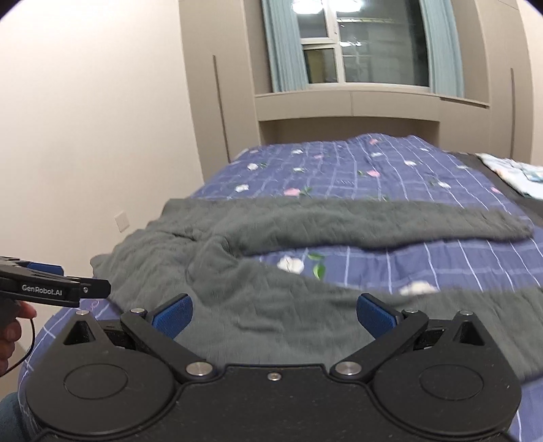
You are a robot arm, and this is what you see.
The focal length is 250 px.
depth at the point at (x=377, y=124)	64.5 inches
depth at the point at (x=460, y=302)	9.0 inches
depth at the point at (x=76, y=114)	32.6 inches
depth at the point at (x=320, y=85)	77.8 inches
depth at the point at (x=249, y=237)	15.8 inches
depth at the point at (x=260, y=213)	20.2 inches
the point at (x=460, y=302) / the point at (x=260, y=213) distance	15.5 inches
